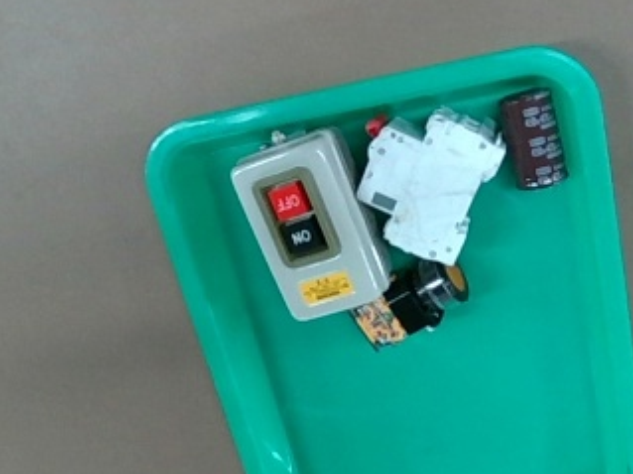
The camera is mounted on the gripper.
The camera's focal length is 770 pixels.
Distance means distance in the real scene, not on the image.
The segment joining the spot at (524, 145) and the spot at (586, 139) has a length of 0.033 metres.
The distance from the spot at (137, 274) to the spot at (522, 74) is 0.280 metres.
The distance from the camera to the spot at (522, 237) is 0.451 metres.
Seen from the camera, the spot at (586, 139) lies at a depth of 0.401 metres.
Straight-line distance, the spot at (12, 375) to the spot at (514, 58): 0.415 metres.
